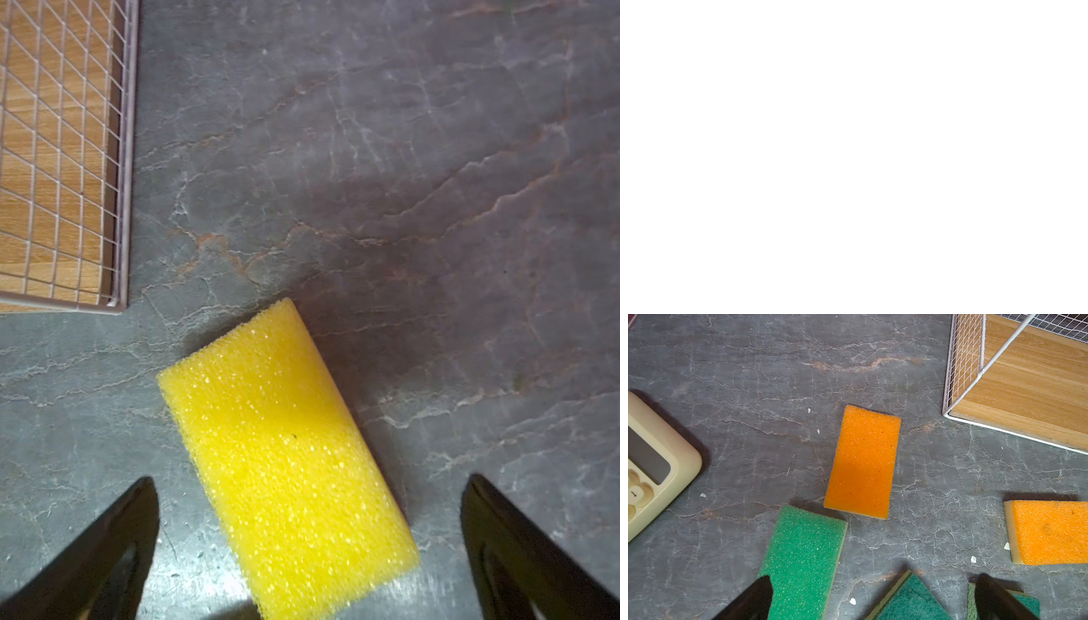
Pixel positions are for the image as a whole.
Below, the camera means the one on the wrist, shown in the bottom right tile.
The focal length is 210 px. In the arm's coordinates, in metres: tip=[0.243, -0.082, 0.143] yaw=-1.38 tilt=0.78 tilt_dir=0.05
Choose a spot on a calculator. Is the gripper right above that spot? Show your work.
Calculator: at (629, 477)
Spot straight below the gripper: (853, 559)
Error right in the image ≈ -0.212 m
Error up in the image ≈ 0.073 m
Image right, in the arm's axes = (cos(yaw), sin(yaw)) = (cos(-1.38), sin(-1.38)) = (0.190, -0.982)
Image up, in the arm's axes = (-sin(yaw), cos(yaw)) = (0.982, 0.190)
Move = error right × image right + error up × image up = -0.212 × (0.190, -0.982) + 0.073 × (0.982, 0.190) = (0.031, 0.222) m
Goal = tip + move = (0.243, -0.082) + (0.031, 0.222) = (0.274, 0.140) m
Distance to move = √(0.031² + 0.222²) = 0.224 m
Lined up (within 0.02 m)? 0.224 ≥ 0.02, so no
